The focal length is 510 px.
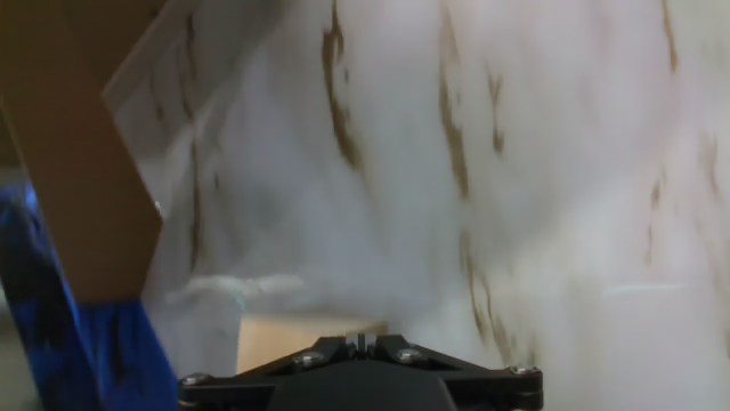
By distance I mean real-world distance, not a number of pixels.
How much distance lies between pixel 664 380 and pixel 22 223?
53.0 centimetres

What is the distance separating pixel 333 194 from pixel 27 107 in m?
0.189

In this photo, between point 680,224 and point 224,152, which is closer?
point 680,224

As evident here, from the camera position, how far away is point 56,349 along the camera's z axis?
392 mm

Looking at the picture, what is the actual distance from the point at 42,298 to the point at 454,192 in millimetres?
346

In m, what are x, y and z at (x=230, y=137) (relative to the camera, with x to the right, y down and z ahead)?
(-0.100, -0.046, 0.376)

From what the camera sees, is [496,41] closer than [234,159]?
Yes

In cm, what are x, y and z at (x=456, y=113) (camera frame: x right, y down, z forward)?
(4.9, -4.8, 28.3)

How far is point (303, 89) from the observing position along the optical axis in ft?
1.123

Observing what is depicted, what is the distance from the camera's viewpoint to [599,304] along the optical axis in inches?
9.40

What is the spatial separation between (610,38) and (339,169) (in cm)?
16.4

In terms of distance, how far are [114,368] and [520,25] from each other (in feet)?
1.171

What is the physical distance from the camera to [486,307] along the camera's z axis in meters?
0.267

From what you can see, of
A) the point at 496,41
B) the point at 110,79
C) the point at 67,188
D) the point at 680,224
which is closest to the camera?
the point at 680,224

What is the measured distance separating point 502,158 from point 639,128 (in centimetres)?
6.3

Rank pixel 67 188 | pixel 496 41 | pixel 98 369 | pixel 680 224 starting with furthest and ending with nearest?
pixel 98 369 > pixel 67 188 > pixel 496 41 > pixel 680 224

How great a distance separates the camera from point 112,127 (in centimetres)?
35.1

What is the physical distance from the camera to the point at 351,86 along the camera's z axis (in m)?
0.321

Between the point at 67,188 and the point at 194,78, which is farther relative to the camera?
the point at 194,78

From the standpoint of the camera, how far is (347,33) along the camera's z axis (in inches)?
12.84

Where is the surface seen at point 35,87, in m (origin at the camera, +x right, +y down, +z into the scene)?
(-0.197, -0.067, 0.307)

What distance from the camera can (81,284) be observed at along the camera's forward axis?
0.376m

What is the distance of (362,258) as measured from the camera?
0.310 meters
